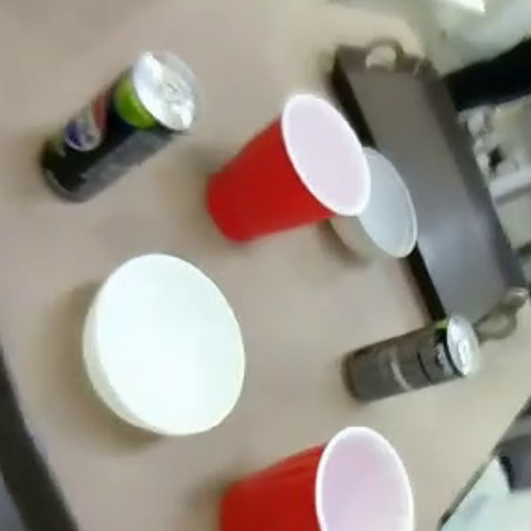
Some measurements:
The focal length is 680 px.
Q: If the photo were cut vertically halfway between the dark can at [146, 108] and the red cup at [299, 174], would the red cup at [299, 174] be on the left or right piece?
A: right
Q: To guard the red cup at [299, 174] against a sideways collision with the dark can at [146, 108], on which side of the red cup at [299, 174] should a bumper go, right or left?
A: left
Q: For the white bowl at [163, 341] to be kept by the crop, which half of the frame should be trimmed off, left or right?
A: right
